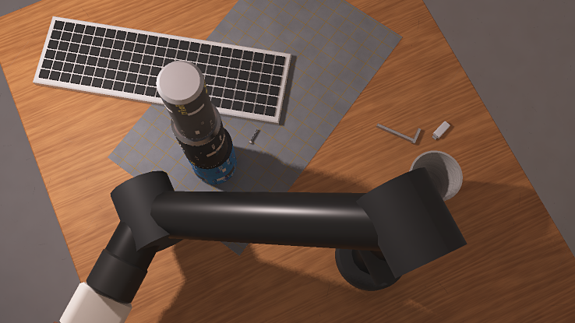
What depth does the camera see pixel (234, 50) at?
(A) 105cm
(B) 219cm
(A) 105cm
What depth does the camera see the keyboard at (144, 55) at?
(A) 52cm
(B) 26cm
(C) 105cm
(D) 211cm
(C) 105cm
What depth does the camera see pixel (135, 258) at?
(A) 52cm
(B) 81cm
(B) 81cm
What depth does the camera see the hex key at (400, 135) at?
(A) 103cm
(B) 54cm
(A) 103cm
